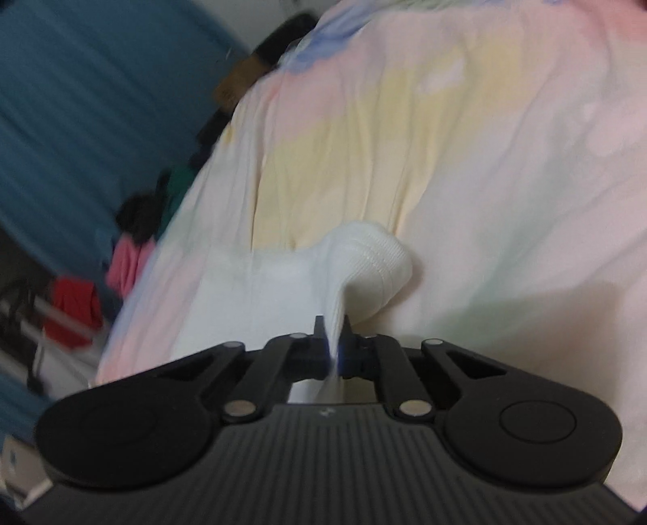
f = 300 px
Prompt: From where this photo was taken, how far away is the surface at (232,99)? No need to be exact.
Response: The surface at (232,99) sits about 120 centimetres away.

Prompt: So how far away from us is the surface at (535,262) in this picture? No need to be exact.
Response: 12 centimetres, roughly.

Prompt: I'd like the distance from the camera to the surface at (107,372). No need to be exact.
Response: Roughly 38 centimetres.

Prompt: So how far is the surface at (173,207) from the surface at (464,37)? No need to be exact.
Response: I get 106 centimetres.

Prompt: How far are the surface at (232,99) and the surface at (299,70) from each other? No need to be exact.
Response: It comes to 88 centimetres.

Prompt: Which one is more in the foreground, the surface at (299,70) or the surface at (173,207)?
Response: The surface at (299,70).

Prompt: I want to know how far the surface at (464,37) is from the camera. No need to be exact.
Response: I'd say 25 centimetres.

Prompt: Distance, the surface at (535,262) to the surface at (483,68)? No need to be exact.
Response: Straight line: 20 centimetres.

